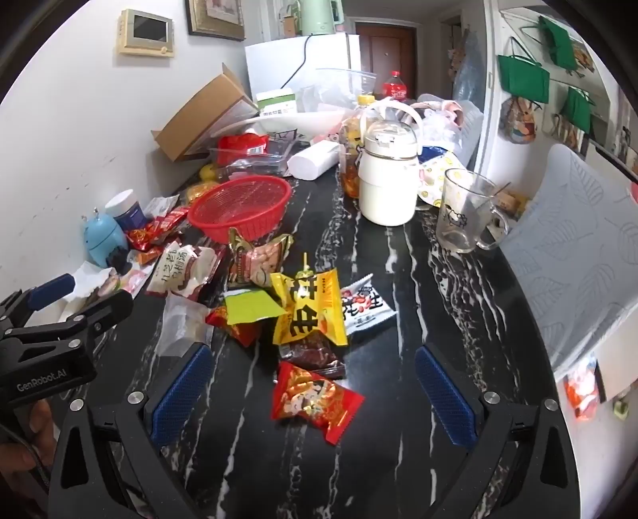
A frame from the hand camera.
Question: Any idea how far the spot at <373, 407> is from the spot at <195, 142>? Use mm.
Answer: 628 millimetres

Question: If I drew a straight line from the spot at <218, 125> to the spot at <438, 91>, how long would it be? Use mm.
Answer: 3237 millimetres

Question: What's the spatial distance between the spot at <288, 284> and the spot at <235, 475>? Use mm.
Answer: 193 millimetres

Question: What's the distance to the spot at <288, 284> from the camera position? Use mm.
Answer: 232 millimetres

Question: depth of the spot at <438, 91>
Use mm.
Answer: 2246 millimetres

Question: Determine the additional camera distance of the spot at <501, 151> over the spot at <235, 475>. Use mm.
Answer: 1253 millimetres

